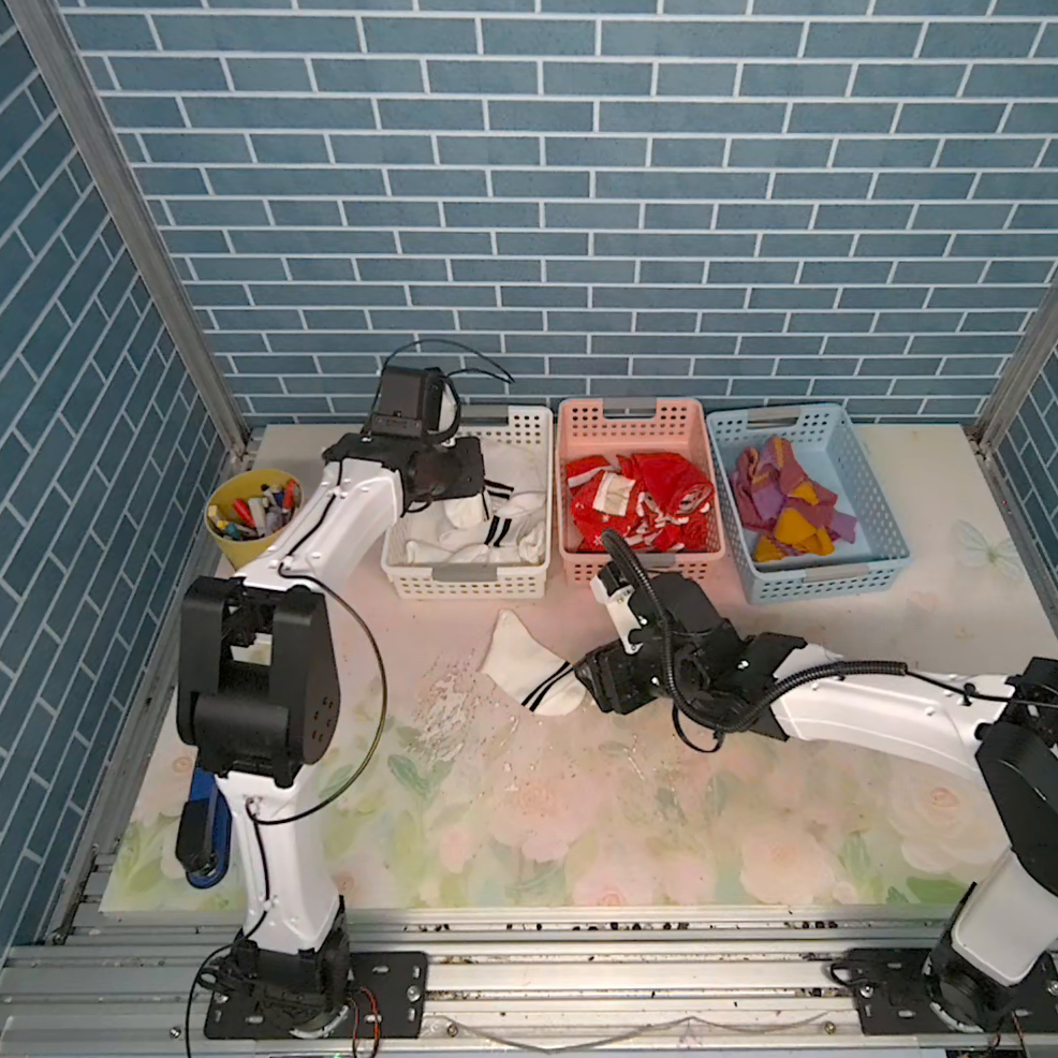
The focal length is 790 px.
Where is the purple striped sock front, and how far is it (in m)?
(789, 515), 1.050 m
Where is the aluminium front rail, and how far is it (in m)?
(518, 982), 0.767 m
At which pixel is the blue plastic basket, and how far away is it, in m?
(821, 439), 1.197 m
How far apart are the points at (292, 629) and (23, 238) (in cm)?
58.2
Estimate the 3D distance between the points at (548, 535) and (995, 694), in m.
0.595
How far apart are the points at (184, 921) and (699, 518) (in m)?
0.745
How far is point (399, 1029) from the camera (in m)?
0.733
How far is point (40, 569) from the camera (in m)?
0.821
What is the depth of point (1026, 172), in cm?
94.8
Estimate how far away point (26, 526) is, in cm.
79.7
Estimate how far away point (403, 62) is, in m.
0.846
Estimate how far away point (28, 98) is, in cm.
81.1
